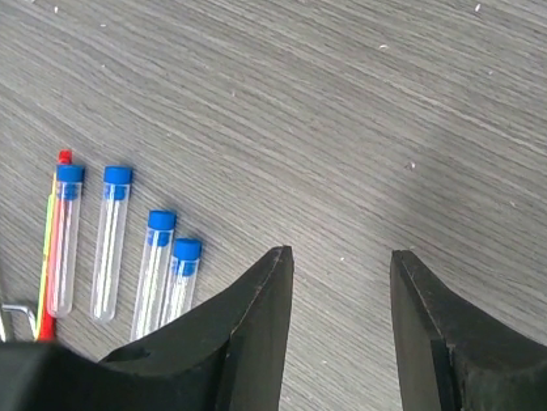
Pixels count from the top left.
the blue-capped test tube at [117, 174] lateral side: Left
depth of the blue-capped test tube at [117, 174]: 0.263 meters
